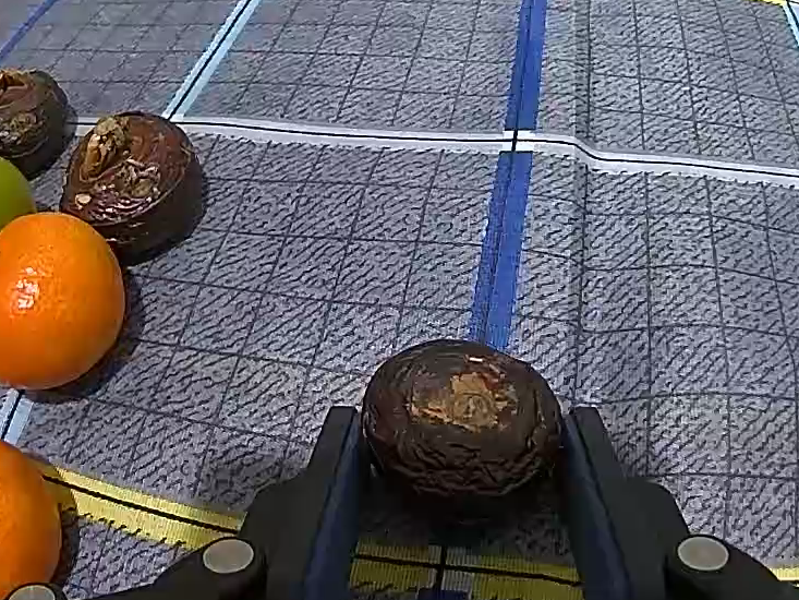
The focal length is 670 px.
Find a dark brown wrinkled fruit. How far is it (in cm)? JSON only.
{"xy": [460, 420], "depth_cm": 10.6}
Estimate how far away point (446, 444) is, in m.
0.104
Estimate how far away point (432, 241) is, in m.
0.158
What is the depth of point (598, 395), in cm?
13.3
